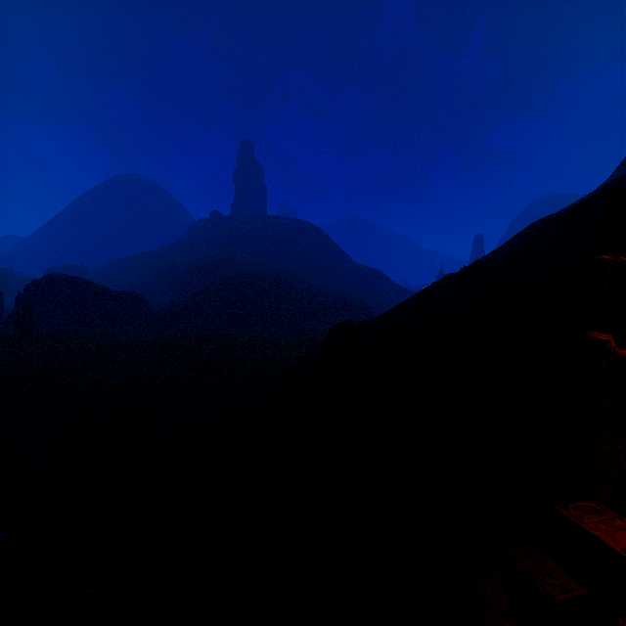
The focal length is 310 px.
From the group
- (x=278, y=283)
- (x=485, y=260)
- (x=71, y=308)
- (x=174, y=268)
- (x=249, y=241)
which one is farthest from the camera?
(x=249, y=241)

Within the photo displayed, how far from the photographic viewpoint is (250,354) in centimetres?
1973

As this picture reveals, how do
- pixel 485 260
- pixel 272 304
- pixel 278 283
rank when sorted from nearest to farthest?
pixel 485 260 < pixel 272 304 < pixel 278 283

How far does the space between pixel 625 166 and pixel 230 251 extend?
5530 centimetres

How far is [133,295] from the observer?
107 ft

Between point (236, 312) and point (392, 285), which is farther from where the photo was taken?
point (392, 285)

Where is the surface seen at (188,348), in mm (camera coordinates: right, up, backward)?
(-7900, -2262, -19828)

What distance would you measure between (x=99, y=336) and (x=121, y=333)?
8.48 ft

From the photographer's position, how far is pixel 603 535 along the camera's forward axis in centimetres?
341

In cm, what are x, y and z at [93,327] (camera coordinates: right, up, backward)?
(-2047, -132, -2917)

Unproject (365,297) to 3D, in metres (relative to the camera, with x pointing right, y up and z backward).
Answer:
(9.32, 2.70, -55.75)

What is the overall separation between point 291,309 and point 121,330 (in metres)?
18.3

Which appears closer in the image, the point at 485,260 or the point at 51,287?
the point at 485,260

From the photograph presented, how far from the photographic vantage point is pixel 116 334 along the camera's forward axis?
2480 centimetres

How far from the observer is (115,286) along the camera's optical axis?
199ft

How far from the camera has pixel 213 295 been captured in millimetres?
37375

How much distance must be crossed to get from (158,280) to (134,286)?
6699mm

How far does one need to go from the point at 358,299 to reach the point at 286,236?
35.4 m

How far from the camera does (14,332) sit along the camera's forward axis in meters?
24.7

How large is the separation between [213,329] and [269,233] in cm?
5198

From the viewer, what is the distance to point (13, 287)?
5891 centimetres

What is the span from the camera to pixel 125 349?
19.6 meters

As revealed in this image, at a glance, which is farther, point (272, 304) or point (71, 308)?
point (272, 304)
